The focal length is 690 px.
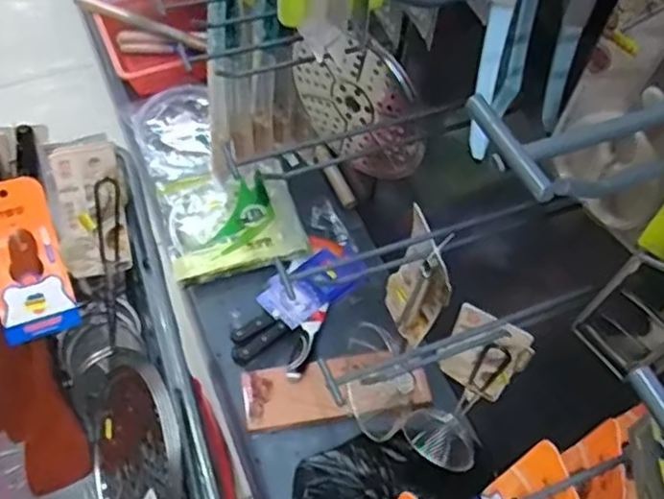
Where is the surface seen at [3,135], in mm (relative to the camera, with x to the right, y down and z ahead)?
(-366, -127, 767)

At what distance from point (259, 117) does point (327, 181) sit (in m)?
0.384

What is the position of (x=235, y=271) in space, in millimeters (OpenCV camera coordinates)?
(-204, 46, 1456)

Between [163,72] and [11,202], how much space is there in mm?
1002

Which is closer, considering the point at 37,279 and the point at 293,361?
the point at 37,279

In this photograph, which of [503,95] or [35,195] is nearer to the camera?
[503,95]

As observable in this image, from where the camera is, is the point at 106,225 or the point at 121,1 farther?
the point at 121,1

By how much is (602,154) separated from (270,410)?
35.76 inches

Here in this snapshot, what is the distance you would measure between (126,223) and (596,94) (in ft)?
1.760

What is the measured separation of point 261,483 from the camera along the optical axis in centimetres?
127.9

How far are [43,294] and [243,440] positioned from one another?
25.03 inches

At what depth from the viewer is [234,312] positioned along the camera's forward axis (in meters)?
1.423

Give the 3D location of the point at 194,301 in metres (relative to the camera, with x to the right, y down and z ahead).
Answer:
(-0.292, 0.111, 1.459)

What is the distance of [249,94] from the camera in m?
1.165

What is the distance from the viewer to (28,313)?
2.634ft

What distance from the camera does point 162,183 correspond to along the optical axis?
5.218 feet

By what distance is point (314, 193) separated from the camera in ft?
5.116

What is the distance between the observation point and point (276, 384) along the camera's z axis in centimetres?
131.6

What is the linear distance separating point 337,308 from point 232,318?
21.7 centimetres

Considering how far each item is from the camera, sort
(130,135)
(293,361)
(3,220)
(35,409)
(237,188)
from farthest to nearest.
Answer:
(130,135) → (237,188) → (293,361) → (35,409) → (3,220)

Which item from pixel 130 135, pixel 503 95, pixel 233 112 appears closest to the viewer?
pixel 503 95

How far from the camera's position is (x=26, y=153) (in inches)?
30.97

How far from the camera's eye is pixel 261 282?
1445 mm
